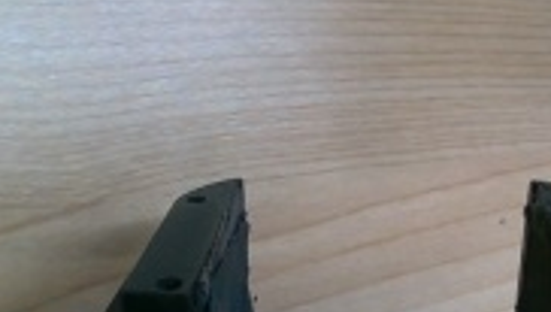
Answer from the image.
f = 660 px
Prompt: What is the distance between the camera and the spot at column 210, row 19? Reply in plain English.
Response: About 5.0 inches.

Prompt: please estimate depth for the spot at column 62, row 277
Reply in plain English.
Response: The camera is 4.5 inches from the spot at column 62, row 277.

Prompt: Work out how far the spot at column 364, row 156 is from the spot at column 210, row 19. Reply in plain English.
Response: About 1.6 inches apart.

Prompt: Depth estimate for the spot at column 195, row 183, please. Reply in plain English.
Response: It's roughly 4.9 inches from the lens.

